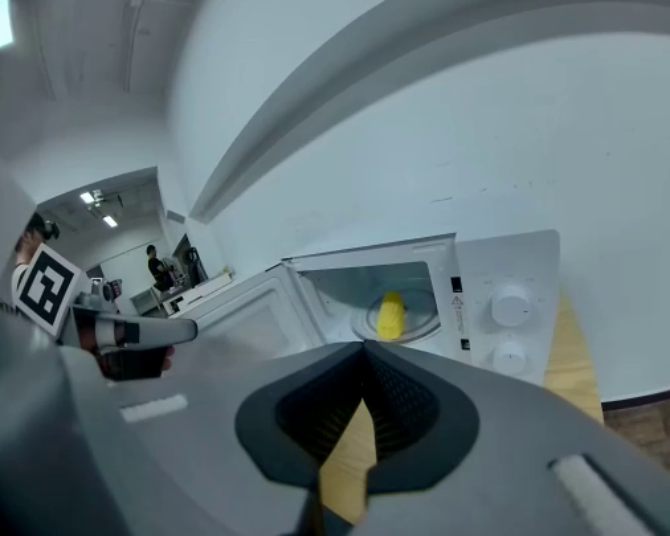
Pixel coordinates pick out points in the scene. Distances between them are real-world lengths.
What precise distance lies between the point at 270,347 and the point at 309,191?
0.655 meters

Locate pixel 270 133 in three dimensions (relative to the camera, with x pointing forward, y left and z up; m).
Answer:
(0.840, 0.331, 0.643)

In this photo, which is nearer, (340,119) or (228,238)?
(340,119)

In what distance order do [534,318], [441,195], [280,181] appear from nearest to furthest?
[534,318], [441,195], [280,181]

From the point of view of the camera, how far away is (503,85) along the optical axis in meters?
0.254

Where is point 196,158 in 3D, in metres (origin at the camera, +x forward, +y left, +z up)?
(1.233, 1.053, 0.778)

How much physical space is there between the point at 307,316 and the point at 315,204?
0.543 m

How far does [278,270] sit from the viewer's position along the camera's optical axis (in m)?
0.409

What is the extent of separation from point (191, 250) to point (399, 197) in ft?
7.850

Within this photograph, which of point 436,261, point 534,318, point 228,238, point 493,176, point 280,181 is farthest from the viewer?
point 228,238

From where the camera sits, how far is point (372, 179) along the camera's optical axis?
61.0cm

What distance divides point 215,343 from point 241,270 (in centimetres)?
163.8

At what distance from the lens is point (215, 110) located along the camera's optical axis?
0.833m

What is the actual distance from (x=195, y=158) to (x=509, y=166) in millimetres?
1849

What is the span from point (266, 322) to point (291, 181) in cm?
70.7

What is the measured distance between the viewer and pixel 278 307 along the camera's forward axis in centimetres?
41.1

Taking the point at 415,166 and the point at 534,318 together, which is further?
the point at 415,166

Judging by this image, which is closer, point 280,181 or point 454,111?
point 454,111

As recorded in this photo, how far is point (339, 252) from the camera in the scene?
1.050ft

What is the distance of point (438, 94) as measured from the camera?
0.367m

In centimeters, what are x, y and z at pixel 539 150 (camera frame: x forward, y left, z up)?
(27.1, -46.7, 26.8)

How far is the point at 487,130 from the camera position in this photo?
1.093 ft

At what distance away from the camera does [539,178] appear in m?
0.297
